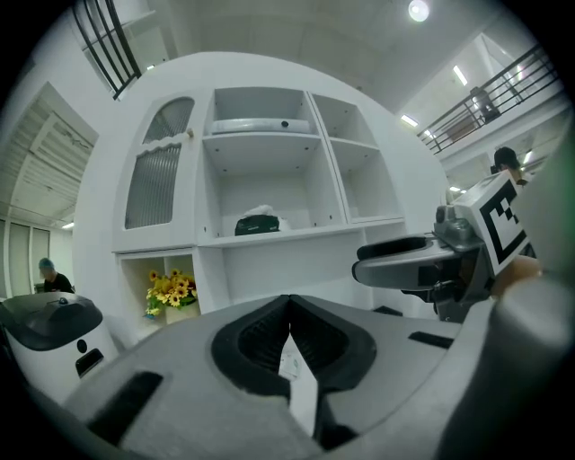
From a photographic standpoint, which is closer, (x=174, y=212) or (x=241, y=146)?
(x=174, y=212)

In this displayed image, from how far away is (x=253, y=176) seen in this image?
1.938 ft

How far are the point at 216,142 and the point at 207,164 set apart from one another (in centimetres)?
7.8

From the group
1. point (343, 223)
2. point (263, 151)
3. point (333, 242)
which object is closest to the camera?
point (343, 223)

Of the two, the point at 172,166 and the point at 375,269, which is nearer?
the point at 375,269

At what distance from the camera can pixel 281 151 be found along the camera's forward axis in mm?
458

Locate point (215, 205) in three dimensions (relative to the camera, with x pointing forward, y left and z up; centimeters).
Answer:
(45.5, 26.6, 8.6)

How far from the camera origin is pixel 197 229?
29.3 centimetres

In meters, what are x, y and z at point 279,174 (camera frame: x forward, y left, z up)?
(0.616, 0.040, 0.258)

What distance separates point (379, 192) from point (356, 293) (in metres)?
0.498

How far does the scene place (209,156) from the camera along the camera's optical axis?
405 millimetres

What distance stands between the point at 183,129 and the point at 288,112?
497 millimetres

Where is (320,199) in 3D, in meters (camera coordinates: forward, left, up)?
(0.486, -0.118, 0.111)

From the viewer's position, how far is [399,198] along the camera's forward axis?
0.441 meters

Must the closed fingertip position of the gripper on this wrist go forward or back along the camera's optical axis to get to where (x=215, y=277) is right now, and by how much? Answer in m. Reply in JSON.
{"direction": "forward", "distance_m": 0.261}

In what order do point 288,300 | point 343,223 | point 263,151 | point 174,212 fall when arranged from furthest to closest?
point 263,151, point 343,223, point 174,212, point 288,300

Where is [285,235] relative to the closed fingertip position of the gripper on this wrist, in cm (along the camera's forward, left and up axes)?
(22.1, 1.5, 3.7)

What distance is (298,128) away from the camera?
396 mm

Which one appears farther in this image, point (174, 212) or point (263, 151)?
point (263, 151)

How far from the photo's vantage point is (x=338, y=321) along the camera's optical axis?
0.064 metres

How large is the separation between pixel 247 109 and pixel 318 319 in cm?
78.7

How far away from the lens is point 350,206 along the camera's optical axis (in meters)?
0.672

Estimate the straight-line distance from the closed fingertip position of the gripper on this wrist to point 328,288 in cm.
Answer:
55.1

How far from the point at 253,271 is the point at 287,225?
0.272 metres

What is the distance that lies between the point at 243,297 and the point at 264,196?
0.441 m

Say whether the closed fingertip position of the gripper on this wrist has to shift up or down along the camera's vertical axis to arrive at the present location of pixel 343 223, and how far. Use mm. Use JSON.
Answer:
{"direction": "up", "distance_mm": 70}

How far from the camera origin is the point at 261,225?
367mm
